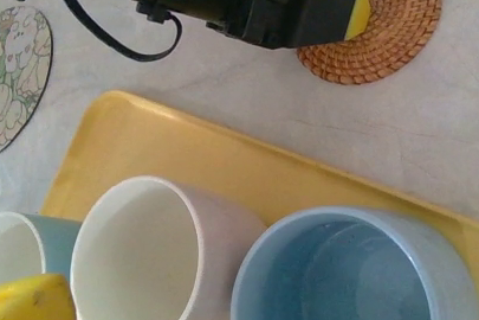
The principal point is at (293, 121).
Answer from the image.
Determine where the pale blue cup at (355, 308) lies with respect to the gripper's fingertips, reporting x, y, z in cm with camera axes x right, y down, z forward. 3.3, 7.0, 16.8
